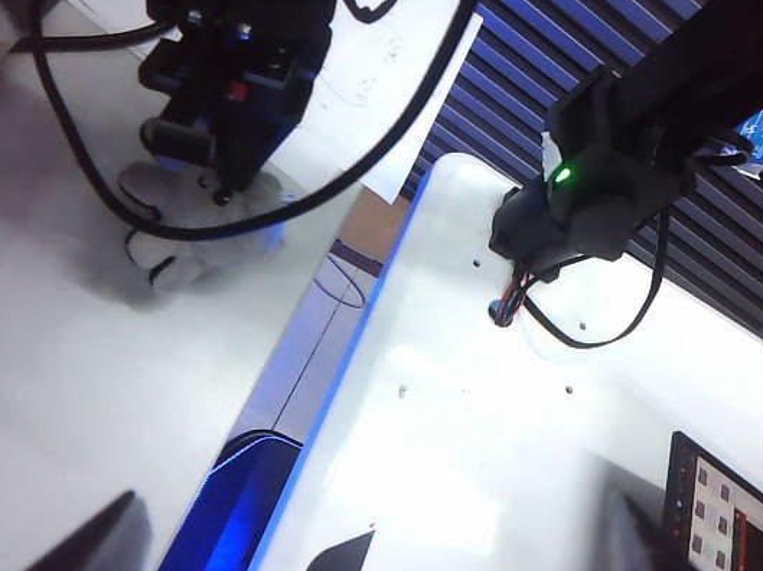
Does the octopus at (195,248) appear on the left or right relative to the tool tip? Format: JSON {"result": "left"}
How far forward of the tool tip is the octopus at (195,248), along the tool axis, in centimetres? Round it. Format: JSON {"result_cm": 21}
